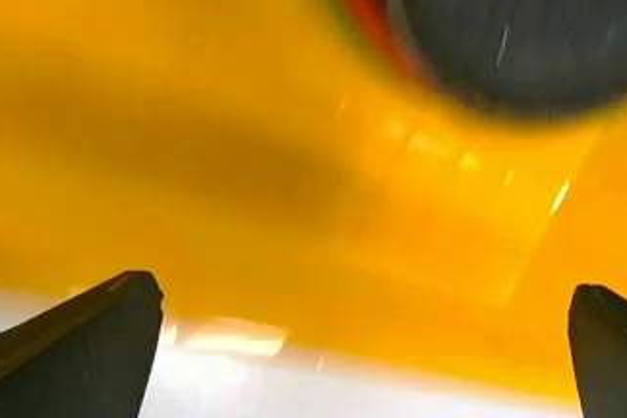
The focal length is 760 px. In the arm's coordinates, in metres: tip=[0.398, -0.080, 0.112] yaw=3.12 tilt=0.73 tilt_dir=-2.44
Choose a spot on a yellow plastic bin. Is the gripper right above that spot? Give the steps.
Yellow plastic bin: at (66, 60)
Spot straight below the gripper: (192, 152)
Offset right in the picture ≈ -0.031 m
Offset up in the picture ≈ 0.030 m
Picture right, in the arm's axes = (cos(yaw), sin(yaw)) = (cos(3.12), sin(3.12)) = (-1.000, 0.022)
Picture up, in the arm's axes = (-sin(yaw), cos(yaw)) = (-0.022, -1.000)
Move = offset right × picture right + offset up × picture up = -0.031 × (-1.000, 0.022) + 0.030 × (-0.022, -1.000) = (0.030, -0.031) m
New position = tip + move = (0.398, -0.080) + (0.030, -0.031) = (0.428, -0.111) m
Distance to move = √(0.030² + (-0.031)²) = 0.043 m
Lined up (within 0.02 m)? 0.043 ≥ 0.02, so no
